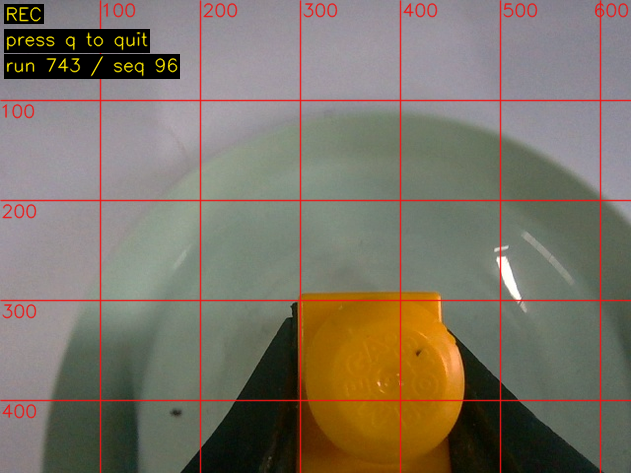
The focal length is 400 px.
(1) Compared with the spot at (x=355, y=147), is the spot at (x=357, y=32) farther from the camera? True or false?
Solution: True
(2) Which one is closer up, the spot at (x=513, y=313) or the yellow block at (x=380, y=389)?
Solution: The yellow block at (x=380, y=389)
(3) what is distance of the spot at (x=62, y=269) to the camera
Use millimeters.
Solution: About 137 millimetres
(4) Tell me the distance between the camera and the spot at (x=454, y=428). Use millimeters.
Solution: About 75 millimetres
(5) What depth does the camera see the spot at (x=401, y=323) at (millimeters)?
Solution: About 70 millimetres
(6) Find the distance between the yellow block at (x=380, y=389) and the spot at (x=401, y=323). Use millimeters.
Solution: About 12 millimetres
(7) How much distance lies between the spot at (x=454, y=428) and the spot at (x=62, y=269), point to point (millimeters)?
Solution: About 133 millimetres
